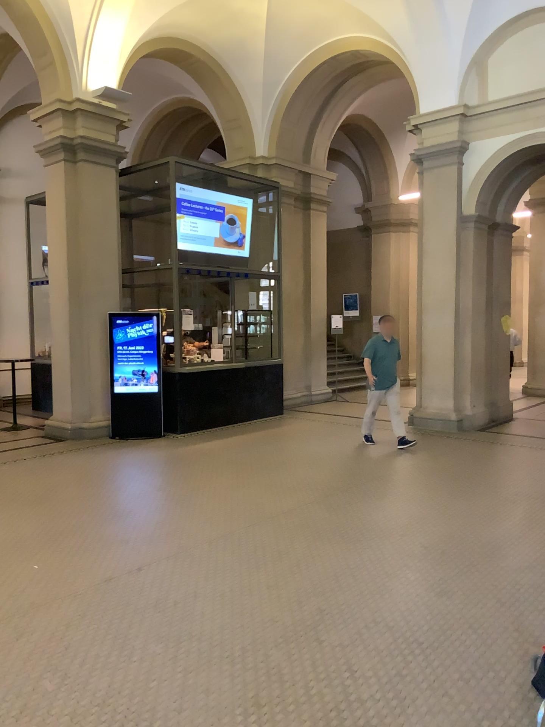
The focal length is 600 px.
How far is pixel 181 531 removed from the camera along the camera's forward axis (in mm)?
4648

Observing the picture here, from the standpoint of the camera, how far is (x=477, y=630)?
3.16 metres

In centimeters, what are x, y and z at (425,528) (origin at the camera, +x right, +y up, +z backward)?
(120, -134, -469)

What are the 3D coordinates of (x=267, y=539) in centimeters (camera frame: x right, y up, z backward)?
(-3, -136, -447)

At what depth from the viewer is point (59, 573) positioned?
391 centimetres

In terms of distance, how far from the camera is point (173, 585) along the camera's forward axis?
3717 mm

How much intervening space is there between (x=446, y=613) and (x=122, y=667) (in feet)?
5.73

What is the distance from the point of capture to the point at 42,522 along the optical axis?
16.0 feet

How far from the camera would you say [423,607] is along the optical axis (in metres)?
3.42

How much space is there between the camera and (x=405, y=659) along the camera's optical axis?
2.91m

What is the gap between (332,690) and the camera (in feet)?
8.79

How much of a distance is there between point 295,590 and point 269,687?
3.12 feet

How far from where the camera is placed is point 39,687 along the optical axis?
8.90 ft

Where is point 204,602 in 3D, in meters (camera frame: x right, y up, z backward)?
(-0.39, -1.42, -3.49)
